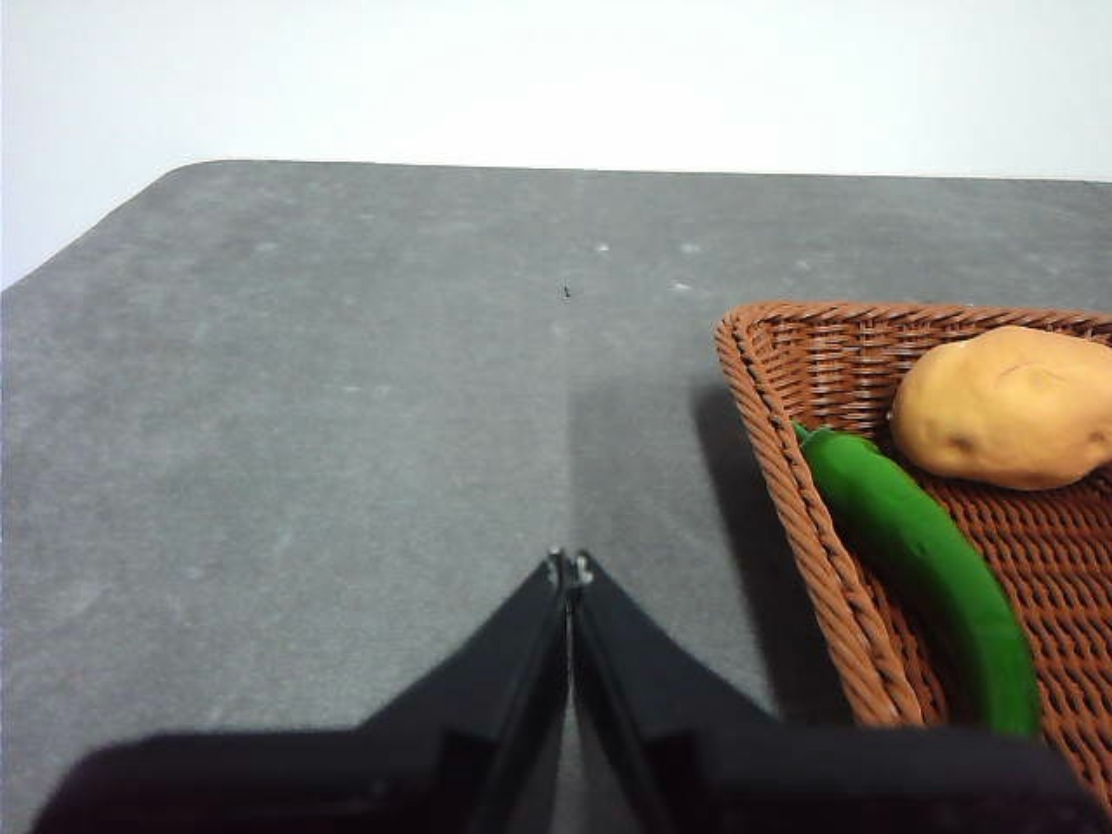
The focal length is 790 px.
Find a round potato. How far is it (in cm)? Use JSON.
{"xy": [1008, 409], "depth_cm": 29.6}
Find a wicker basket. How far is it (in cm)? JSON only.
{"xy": [791, 471], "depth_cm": 25.5}
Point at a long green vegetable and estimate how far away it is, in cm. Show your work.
Location: (913, 556)
Opposite edges: (836, 431), (1036, 730)
Size in pixels = sqrt((1036 - 836)**2 + (730 - 431)**2) = 360 px
Actual size ~ 12.5 cm
Distance = focal length * actual size / size in pixels = 790 * 12.5 / 360 = 27.4 cm
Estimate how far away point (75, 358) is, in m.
0.414
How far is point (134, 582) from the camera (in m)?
0.285
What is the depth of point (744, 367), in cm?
30.9
